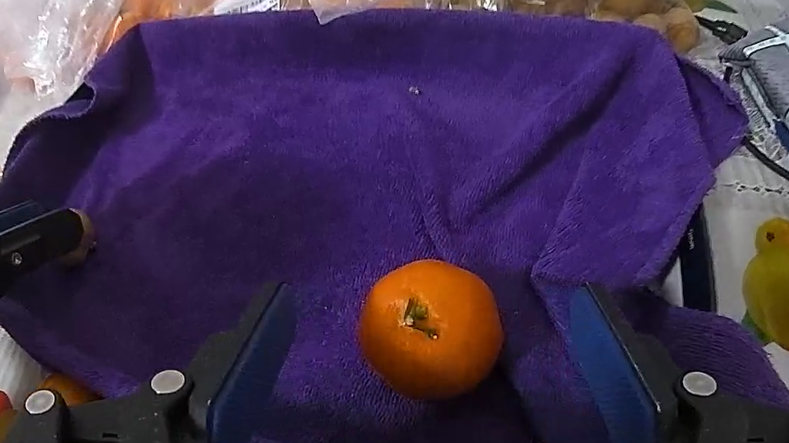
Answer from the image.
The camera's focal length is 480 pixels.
- How wide should I open the fingers to get around the orange seen at x=430, y=323?
- 4.0 cm
- camera to the purple towel seen at x=229, y=153 distance pls
- 22.0 cm
- Give the depth of the orange seen at x=430, y=323 relative to the camera.
- 12.0 cm
